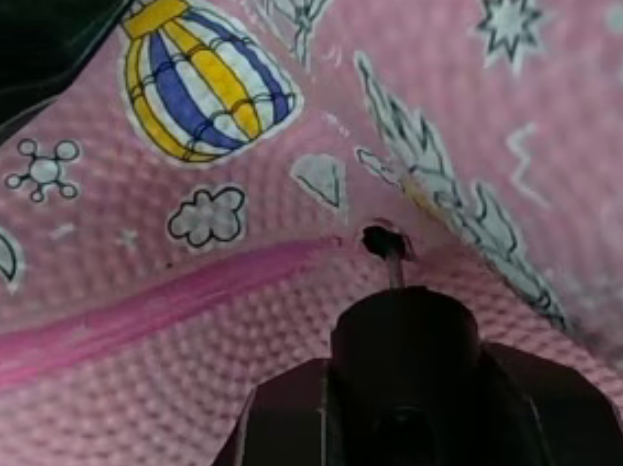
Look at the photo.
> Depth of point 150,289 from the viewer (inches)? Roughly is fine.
4 inches
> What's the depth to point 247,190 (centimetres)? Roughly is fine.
11 centimetres
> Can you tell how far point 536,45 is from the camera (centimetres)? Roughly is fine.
6 centimetres
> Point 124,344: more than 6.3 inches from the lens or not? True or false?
False
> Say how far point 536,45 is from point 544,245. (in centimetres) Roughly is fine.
2 centimetres
